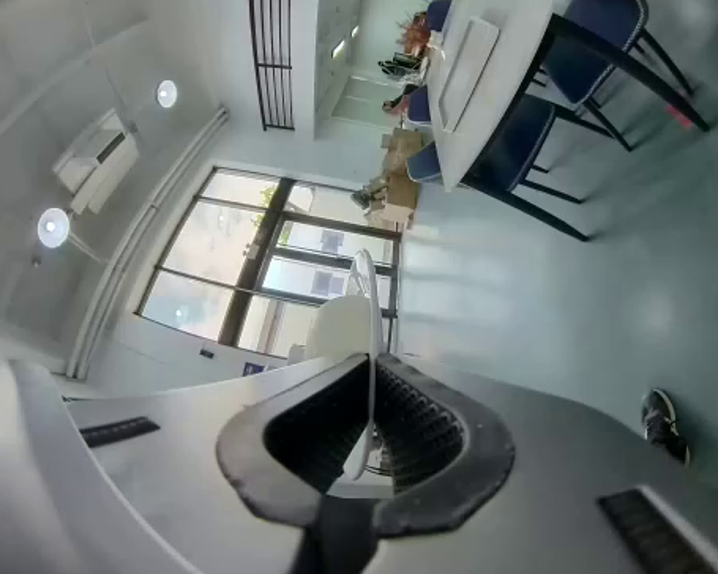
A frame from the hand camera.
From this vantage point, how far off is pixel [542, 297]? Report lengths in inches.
42.5

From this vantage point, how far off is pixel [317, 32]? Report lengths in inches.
107.1

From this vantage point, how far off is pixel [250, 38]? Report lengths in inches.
108.6

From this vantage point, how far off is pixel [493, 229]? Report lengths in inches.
64.4

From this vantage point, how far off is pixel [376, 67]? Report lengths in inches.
201.1

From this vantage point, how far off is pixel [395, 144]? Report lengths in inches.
153.4

